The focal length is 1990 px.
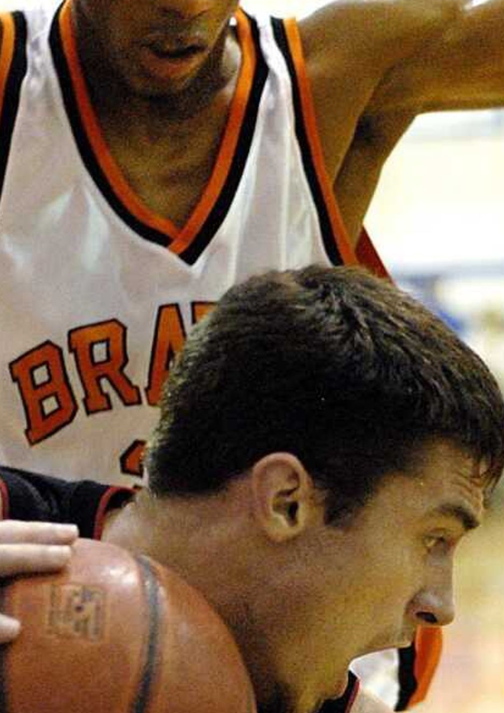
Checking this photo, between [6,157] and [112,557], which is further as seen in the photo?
[6,157]

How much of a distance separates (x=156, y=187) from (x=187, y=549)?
1240mm

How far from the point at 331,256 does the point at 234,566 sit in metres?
1.25

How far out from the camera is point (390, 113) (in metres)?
3.43

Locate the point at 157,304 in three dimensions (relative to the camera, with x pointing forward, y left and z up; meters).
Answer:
(3.24, 0.15, 0.08)

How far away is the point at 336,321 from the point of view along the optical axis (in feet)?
7.16

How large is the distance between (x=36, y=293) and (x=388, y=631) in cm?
122

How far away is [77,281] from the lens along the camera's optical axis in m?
3.26

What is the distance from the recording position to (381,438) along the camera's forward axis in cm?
215

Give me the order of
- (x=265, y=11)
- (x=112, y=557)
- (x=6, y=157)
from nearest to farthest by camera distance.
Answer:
(x=112, y=557)
(x=6, y=157)
(x=265, y=11)

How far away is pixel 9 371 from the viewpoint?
325 cm

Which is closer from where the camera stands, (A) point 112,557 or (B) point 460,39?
(A) point 112,557

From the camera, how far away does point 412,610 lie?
2222mm

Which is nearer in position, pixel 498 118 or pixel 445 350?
pixel 445 350

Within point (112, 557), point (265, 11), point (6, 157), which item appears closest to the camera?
point (112, 557)

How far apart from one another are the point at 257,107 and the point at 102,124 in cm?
25

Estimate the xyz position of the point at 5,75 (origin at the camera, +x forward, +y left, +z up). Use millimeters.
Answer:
(3232, 395, 449)

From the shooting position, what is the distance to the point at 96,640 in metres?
1.89

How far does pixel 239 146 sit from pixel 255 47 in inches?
7.1

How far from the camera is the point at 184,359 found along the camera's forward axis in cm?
225

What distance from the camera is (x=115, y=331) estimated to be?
323 cm

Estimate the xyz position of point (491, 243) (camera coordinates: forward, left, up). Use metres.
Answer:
(18.06, -2.16, 1.01)

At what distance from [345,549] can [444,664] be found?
6.65 m
